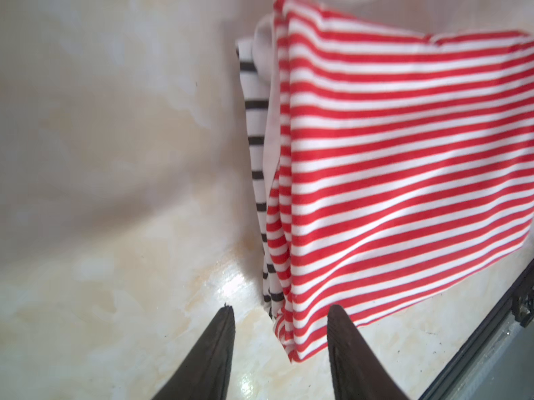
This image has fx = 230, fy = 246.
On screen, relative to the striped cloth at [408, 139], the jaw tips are lower.
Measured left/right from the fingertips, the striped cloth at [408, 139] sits 8.0 centimetres right.
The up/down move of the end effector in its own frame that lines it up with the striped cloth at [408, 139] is 5.5 centimetres up.
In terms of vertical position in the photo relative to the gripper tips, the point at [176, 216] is further up.
